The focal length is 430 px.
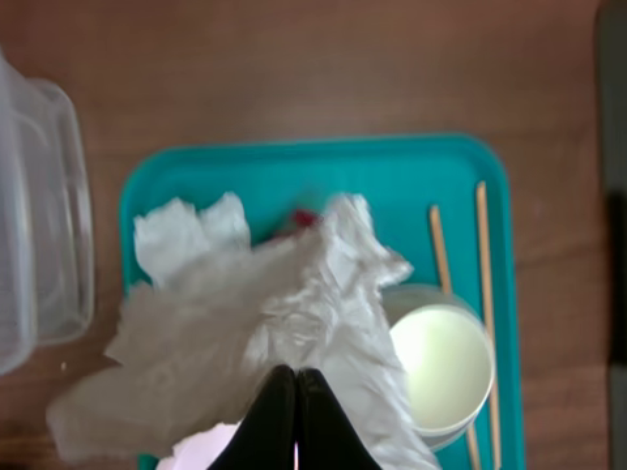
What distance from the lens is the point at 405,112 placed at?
35.4 centimetres

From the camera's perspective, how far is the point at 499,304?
14.02 inches

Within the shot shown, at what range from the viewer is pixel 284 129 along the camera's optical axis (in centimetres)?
33.8

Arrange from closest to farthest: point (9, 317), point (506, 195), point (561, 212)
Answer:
point (9, 317)
point (506, 195)
point (561, 212)

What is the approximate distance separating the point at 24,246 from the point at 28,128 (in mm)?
131

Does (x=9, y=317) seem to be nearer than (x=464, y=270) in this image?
Yes

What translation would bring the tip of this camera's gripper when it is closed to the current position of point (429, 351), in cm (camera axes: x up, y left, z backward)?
(-3.8, -7.5, -16.9)

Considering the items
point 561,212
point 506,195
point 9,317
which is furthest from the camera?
point 561,212

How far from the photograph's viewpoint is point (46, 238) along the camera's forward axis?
1.000 feet

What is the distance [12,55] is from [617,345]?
0.551m

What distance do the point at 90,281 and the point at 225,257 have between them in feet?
0.345

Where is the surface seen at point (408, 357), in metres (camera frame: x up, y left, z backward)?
(-0.075, -0.058, -0.262)

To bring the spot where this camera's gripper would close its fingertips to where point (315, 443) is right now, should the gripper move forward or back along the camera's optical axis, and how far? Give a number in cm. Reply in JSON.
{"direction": "back", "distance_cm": 3.3}

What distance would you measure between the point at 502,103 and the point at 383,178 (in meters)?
0.125

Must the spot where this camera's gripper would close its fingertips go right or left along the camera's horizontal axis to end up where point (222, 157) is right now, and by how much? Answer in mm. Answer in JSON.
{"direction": "left", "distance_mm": 66}

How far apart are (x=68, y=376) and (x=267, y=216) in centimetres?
19.4

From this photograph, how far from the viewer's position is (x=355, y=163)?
0.345 meters

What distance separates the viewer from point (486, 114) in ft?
1.197

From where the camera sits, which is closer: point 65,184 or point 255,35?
point 65,184

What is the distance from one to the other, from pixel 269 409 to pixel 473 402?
235 mm

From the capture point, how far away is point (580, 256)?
0.379 meters

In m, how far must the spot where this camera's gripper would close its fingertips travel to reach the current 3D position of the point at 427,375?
0.195

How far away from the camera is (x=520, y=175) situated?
37.0 centimetres

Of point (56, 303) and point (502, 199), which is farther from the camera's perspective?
point (502, 199)

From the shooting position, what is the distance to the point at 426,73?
35.6 cm

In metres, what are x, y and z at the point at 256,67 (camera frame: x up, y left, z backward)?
(0.133, 0.045, -0.335)

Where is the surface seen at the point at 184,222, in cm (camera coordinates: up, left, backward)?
(0.9, 9.5, -30.9)
